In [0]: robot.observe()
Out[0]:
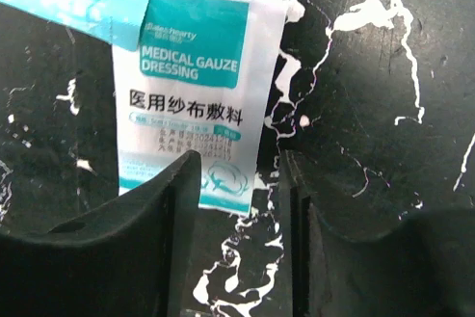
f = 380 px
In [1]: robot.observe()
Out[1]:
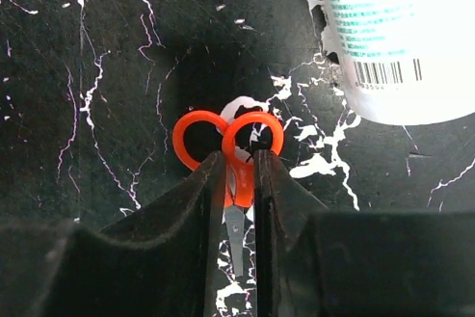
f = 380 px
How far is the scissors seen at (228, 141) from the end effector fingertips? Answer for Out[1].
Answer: 0.8 centimeters
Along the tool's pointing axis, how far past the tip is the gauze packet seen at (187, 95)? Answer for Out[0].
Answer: 1.4 centimeters
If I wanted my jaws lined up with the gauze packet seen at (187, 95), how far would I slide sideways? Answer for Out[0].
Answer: 1.9 centimeters left
